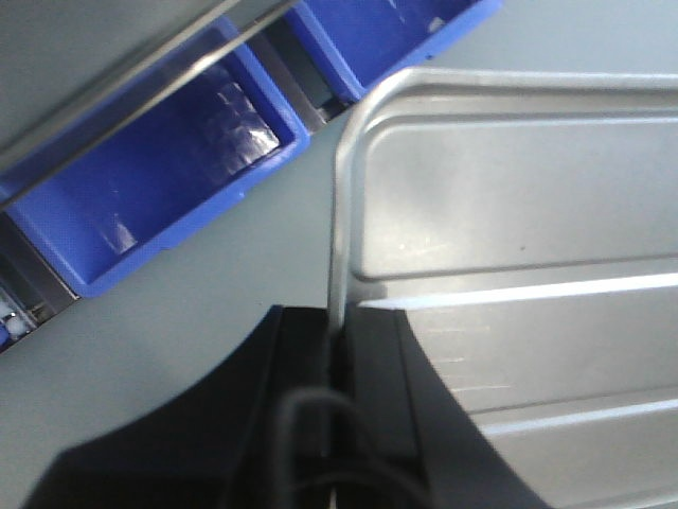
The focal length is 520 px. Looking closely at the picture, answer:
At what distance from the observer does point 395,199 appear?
0.14 meters

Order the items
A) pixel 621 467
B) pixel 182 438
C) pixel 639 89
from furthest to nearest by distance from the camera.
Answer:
pixel 621 467, pixel 639 89, pixel 182 438

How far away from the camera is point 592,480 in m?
0.20

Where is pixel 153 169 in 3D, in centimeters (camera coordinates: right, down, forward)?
(-26.0, -9.1, 80.6)

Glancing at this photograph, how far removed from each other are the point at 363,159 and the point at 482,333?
7.1cm

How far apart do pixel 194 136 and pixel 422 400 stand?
0.79 m

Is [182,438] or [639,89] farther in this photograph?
[639,89]

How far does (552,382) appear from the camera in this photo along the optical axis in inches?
7.05

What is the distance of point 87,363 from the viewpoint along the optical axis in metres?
0.96

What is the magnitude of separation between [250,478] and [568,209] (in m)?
0.13

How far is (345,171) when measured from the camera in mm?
127

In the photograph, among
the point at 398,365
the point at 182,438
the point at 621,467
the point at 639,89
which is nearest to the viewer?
the point at 182,438

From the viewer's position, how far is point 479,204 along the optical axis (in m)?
0.15

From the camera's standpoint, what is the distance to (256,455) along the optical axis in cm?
6.5

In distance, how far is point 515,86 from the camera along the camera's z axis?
5.40 inches

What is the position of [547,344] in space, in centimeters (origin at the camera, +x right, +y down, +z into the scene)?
(7.5, 3.9, 17.4)

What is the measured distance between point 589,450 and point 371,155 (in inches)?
5.75

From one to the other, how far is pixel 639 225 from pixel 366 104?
10.3cm

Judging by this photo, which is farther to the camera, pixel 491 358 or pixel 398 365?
pixel 491 358

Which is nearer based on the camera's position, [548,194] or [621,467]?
[548,194]

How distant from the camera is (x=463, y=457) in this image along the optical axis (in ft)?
0.22

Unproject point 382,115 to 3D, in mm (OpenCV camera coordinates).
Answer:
(16, -29, 135)

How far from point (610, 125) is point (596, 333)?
7.0 centimetres
